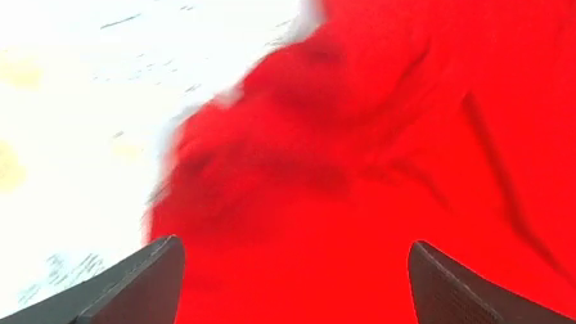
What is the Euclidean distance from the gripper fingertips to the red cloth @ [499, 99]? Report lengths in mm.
116mm
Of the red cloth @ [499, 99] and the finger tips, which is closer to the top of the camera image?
the red cloth @ [499, 99]
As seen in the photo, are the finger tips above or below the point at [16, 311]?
above
